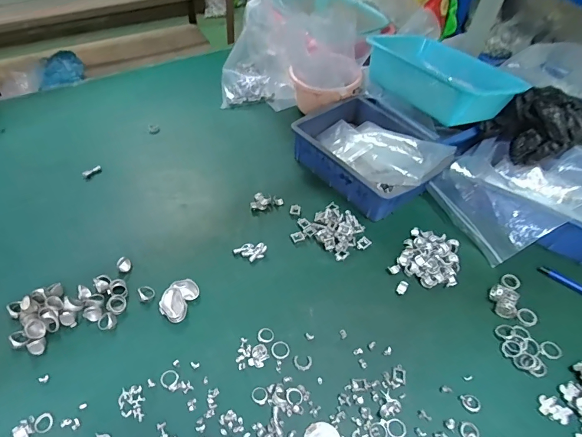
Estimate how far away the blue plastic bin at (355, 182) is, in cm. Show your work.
Endpoints: (313, 113), (416, 196)
Real size ~ 24.7 cm
Apparent size = sqrt((416 - 313)**2 + (196 - 113)**2) = 132 px
Focal length ~ 380 px
Distance = focal length * real size / apparent size = 380 * 24.7 / 132 = 71.1 cm
